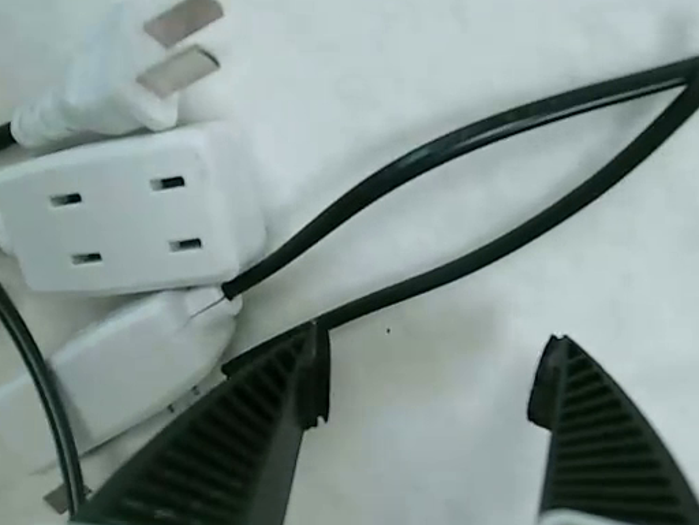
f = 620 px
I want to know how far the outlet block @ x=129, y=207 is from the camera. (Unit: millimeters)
roughly 130 millimeters
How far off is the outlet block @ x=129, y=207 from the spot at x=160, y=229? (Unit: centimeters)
roughly 0.8 centimeters
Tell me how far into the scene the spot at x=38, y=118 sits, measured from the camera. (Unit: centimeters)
roughly 13.9 centimeters
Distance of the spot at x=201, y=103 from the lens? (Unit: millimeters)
roughly 135 millimeters
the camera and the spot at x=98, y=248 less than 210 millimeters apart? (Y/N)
Y
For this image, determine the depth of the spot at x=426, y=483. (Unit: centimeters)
roughly 16.0 centimeters
